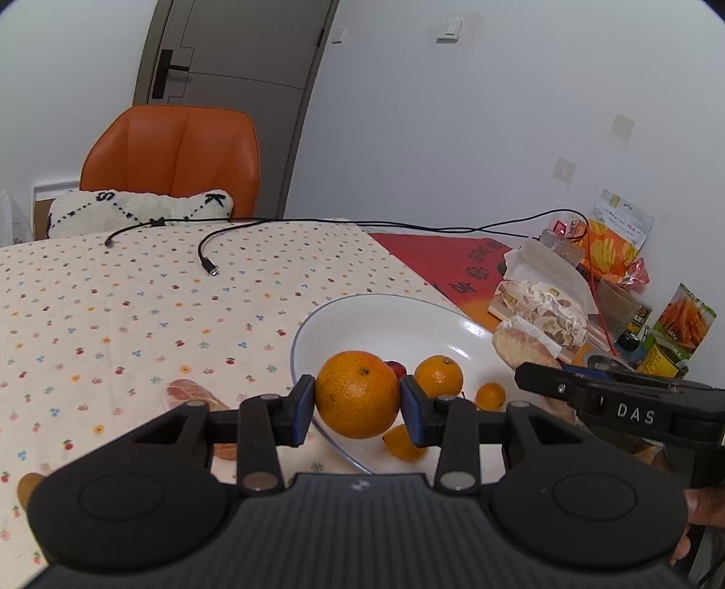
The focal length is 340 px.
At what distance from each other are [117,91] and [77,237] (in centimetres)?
123.2

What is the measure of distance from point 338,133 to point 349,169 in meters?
0.200

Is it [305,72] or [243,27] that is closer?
[243,27]

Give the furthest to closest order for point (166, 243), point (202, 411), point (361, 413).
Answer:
point (166, 243), point (361, 413), point (202, 411)

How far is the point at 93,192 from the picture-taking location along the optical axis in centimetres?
55.9

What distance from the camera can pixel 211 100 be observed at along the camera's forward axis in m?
1.232

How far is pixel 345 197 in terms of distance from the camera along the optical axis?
1.364 metres

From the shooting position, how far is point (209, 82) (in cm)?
117.2

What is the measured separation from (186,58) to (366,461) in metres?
1.630

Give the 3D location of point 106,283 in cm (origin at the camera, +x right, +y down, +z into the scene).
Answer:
(-25.4, -2.0, 26.6)

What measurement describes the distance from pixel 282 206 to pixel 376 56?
3.161ft

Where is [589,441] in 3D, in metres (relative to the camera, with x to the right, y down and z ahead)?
(0.056, 0.034, 0.064)

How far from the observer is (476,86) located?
81.4 cm

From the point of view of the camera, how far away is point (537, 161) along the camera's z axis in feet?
2.383

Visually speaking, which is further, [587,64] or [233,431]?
[587,64]

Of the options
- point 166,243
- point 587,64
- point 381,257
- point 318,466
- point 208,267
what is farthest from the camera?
point 587,64

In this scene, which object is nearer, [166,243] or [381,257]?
[166,243]

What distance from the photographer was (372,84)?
3.764ft

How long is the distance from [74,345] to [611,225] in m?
0.892

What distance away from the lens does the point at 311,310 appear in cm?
32.8

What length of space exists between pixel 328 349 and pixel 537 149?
0.795m

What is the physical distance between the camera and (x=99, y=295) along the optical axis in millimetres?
250

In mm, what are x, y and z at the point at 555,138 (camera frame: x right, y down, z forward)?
(487, -414, 672)
